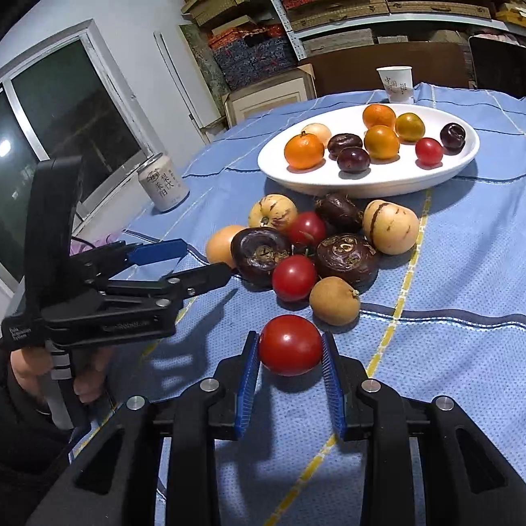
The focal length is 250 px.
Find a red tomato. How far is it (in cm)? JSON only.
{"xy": [290, 345], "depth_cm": 10.7}
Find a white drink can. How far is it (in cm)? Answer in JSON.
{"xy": [163, 183], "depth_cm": 33.8}
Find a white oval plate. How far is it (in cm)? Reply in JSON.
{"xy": [444, 178], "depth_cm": 16.4}
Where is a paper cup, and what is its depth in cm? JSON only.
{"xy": [397, 83], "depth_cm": 34.0}
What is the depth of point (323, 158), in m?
0.274
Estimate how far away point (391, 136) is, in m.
0.210
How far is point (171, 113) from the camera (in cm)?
112.7
